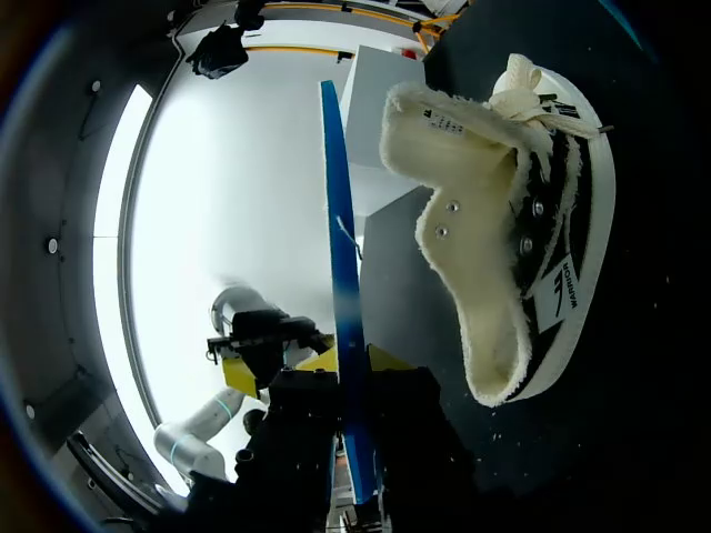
Q: Nearer to camera: the spot at pixel column 311, row 148, or the insole located at column 338, row 222? Answer in a sentence.
A: That would be the insole located at column 338, row 222.
Q: In this picture, how far from the camera is the spot at pixel column 360, row 152? Answer in a sentence.
A: The depth is 32.2 cm.
Q: Would you say the spot at pixel column 378, row 124 is behind the spot at pixel column 272, row 184, depth-wise, from the camera's view?
A: No.
